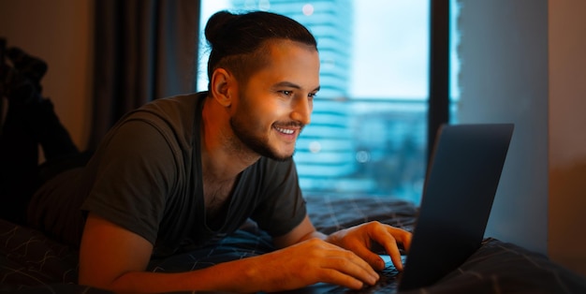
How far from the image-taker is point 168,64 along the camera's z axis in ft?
8.70

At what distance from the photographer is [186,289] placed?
33.4 inches

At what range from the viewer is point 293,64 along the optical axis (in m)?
1.09

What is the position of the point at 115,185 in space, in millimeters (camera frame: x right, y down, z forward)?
(-358, 78, 945)

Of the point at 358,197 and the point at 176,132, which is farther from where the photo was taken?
the point at 358,197

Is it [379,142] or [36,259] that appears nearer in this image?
[36,259]

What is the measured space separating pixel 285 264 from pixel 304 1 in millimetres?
2891

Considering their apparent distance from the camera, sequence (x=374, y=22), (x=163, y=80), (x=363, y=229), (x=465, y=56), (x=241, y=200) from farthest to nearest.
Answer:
(x=374, y=22), (x=163, y=80), (x=465, y=56), (x=241, y=200), (x=363, y=229)

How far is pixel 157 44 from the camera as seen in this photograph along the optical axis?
264cm

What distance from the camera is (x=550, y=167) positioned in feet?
3.87

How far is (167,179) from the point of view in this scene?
1021mm

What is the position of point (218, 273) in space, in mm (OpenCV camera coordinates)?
(-136, 232, 857)

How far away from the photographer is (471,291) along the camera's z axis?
636 millimetres

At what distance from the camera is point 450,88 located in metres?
2.59

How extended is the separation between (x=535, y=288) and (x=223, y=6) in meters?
2.75

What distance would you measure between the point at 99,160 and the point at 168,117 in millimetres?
193

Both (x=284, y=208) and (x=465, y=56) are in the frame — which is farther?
(x=465, y=56)

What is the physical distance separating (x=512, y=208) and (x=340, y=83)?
90.3 inches

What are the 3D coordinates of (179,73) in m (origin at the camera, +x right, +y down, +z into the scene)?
(-0.66, -0.43, 2.72)

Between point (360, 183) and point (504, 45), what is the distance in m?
2.39

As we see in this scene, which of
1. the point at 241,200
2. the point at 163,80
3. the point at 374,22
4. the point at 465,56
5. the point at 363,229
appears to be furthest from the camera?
the point at 374,22

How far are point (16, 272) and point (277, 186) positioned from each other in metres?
0.69

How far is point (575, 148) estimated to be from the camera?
46.1 inches
